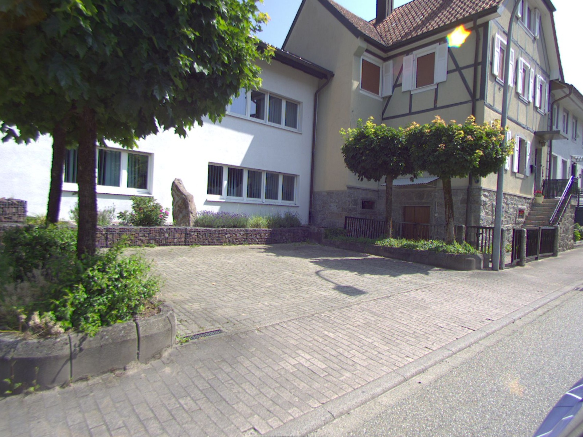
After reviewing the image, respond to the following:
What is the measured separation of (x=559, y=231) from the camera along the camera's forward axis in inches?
498

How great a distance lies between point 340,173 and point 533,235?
658cm

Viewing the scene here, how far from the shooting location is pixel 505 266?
32.6 feet

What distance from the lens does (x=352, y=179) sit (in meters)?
13.8

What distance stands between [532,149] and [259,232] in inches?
474

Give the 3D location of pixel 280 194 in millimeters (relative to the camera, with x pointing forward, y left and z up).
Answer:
(16505, 503, 1055)

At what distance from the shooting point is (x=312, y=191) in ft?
49.3

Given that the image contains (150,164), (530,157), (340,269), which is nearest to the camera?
(340,269)

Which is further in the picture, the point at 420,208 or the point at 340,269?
the point at 420,208

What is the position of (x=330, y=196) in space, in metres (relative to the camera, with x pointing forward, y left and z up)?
(14.44, -1.54, 0.85)

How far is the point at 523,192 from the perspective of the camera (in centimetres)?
1430

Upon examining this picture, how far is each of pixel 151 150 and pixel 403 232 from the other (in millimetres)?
9459

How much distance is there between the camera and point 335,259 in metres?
9.26

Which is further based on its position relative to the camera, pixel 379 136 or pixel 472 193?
pixel 472 193

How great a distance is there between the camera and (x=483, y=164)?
348 inches

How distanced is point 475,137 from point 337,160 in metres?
6.25

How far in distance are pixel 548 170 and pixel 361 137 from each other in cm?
1125

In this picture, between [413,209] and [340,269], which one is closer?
[340,269]

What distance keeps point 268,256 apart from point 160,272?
126 inches

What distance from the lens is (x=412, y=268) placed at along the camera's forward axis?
8.39 metres

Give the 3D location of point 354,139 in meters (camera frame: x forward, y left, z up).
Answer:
(10.89, -1.90, 2.29)

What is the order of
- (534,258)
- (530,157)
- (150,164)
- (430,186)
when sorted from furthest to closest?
(530,157), (430,186), (534,258), (150,164)

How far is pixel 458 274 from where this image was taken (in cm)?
803
